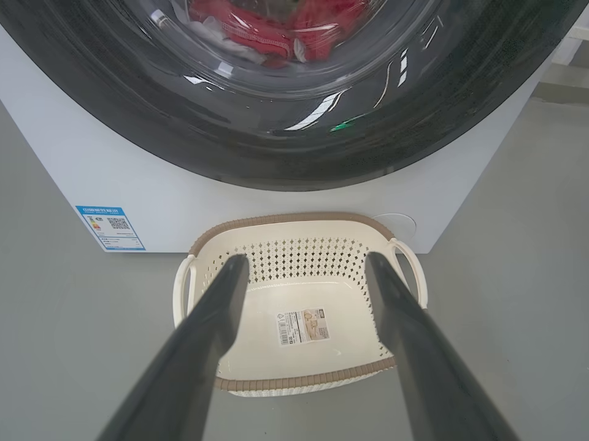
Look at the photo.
Tell me the distance from the viewpoint to the red clothes at (269, 30). Round it. Seen from the camera, the red clothes at (269, 30) lie at a depth of 34 cm.
Are the camera and the surface at (245, 225) more than 30 cm apart? yes
Which is further into the scene, the surface at (79, 266) or the surface at (94, 201)? For the surface at (79, 266) versus the surface at (94, 201), the deeper object is the surface at (79, 266).
Is the distance from the camera to the surface at (465, 269) smaller than the distance from the camera to the surface at (94, 109)? no
What distance is the surface at (78, 337) from the camera at? Round it. Judging by eye, the surface at (78, 337) is 44 cm from the camera.
Compute the depth of the surface at (99, 392) in camera coordinates. Round it. In this image, the depth of the surface at (99, 392) is roughly 39 cm.
